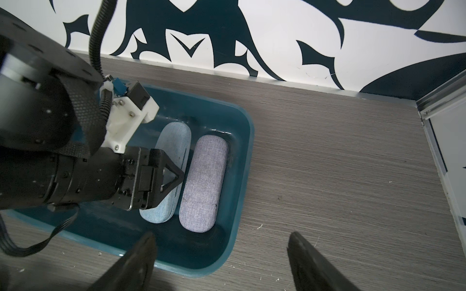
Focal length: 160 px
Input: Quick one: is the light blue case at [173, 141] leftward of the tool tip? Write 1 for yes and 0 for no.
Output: 1
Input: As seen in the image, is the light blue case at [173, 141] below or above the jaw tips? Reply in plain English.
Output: In the image, the light blue case at [173, 141] is above the jaw tips.
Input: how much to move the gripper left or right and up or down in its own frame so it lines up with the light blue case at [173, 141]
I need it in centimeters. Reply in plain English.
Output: It's 8.9 centimeters to the left and 3.0 centimeters down.
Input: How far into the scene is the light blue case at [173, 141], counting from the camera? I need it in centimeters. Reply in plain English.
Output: Roughly 27.9 centimeters.
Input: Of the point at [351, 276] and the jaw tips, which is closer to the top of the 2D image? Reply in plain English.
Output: The jaw tips are nearer the top of the 2D image than the point at [351, 276].
